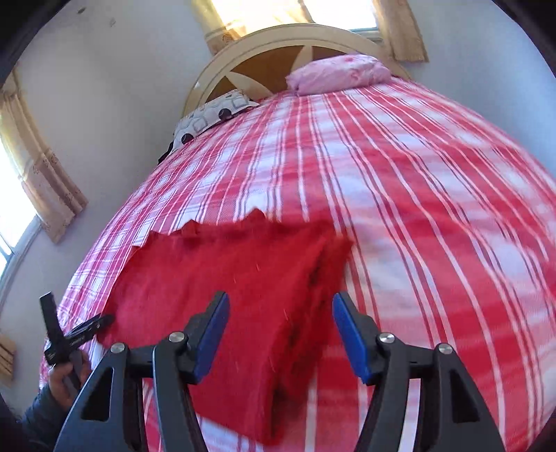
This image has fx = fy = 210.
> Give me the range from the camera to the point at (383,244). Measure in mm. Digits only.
224
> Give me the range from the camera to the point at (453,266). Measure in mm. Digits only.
171
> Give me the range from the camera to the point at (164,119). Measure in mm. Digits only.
1522
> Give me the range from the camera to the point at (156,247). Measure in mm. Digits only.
376
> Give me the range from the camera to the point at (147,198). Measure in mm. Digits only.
680
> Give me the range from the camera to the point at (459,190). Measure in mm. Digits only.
229
